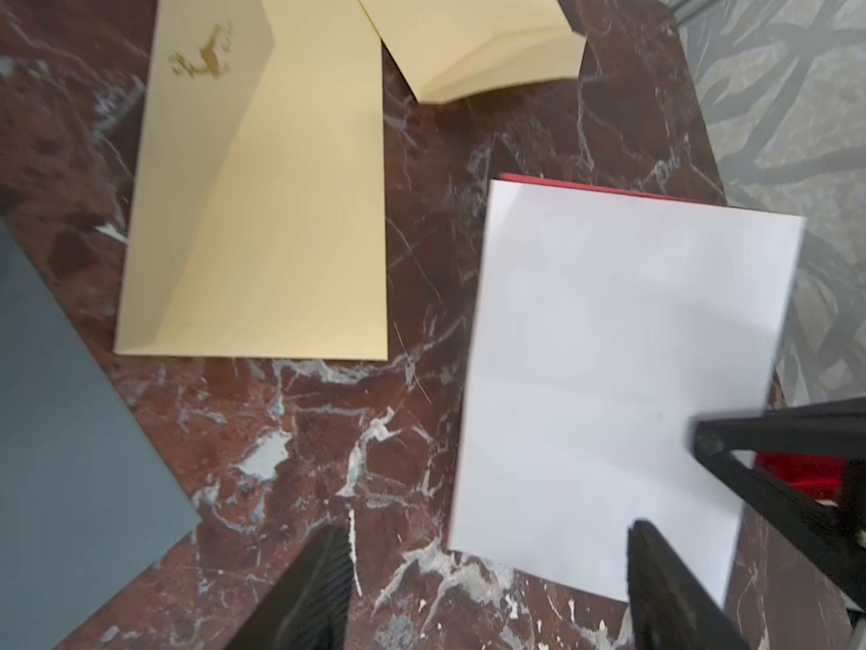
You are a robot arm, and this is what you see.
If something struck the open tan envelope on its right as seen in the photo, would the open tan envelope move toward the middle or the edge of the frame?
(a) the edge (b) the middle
a
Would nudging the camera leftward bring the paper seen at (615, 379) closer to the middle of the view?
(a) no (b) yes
a
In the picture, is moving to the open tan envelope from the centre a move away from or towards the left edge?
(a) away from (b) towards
b
